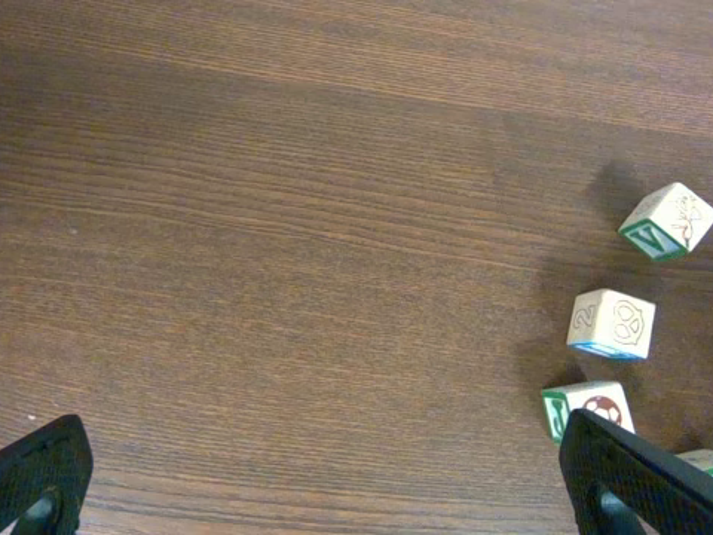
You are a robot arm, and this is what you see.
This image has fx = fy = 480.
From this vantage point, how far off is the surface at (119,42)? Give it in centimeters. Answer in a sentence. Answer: The range from the camera to the surface at (119,42) is 31.2 centimetres.
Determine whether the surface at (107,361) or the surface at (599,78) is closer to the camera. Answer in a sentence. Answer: Of the two, the surface at (107,361) and the surface at (599,78), the one nearest the camera is the surface at (107,361).
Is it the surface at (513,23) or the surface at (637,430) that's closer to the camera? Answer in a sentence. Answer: In the depth comparison of the surface at (513,23) and the surface at (637,430), the closer one is the surface at (637,430).
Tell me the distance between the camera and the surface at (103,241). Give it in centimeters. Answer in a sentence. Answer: In this image, the depth of the surface at (103,241) is roughly 28.3 centimetres.
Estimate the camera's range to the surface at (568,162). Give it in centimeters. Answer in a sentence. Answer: The camera sees the surface at (568,162) at a depth of 31.8 centimetres.
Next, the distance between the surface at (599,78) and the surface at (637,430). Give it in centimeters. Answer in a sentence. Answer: Measured point to point, the surface at (599,78) and the surface at (637,430) are 22.7 centimetres apart.
